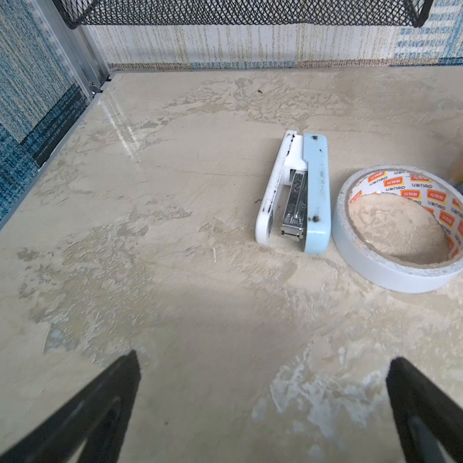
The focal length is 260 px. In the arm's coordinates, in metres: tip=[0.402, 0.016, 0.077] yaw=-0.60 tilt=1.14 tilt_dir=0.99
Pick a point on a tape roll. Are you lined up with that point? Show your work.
Tape roll: at (404, 180)
Where the gripper would land, going straight down: (271, 395)
Gap right in the image ~ 0.108 m
Gap up in the image ~ 0.133 m
Image right, in the arm's axes = (cos(yaw), sin(yaw)) = (cos(-0.60), sin(-0.60)) = (0.825, -0.565)
Image up, in the arm's axes = (-sin(yaw), cos(yaw)) = (0.565, 0.825)
Move = gap right * image right + gap up * image up = 0.108 * (0.825, -0.565) + 0.133 * (0.565, 0.825) = (0.164, 0.049) m
Goal = tip + move = (0.402, 0.016) + (0.164, 0.049) = (0.566, 0.065) m
Distance to move = sqrt(0.164**2 + 0.049**2) = 0.171 m
Lined up (within 0.02 m)? 0.171 >= 0.02, so no
